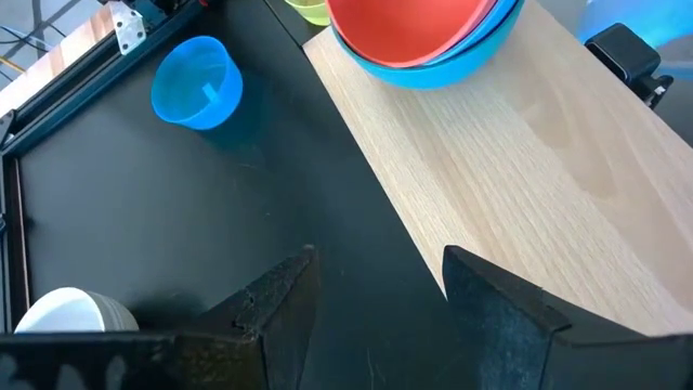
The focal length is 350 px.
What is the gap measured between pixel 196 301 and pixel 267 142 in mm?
200

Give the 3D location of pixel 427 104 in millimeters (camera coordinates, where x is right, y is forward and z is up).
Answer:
(68, 308, 83)

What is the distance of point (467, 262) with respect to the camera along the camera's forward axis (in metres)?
0.091

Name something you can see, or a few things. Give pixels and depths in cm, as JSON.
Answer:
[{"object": "grey-blue bowl", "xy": [455, 60], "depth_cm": 25.0}]

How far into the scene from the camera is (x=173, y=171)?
0.460 m

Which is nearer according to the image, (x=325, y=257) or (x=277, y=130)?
(x=325, y=257)

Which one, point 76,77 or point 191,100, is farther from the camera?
point 76,77

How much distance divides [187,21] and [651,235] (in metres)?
0.613

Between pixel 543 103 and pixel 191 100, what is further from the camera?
pixel 191 100

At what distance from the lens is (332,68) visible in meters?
0.354

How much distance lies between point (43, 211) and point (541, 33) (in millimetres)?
703

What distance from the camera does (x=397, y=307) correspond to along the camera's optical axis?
1.046ft

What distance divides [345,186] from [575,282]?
8.45 inches

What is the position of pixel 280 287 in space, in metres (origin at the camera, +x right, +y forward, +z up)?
(-0.015, 0.075, -0.019)

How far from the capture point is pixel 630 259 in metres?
0.228

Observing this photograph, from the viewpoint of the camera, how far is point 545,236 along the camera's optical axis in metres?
0.249

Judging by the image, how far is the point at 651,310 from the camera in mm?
218

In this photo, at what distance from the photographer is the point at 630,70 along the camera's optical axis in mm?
252
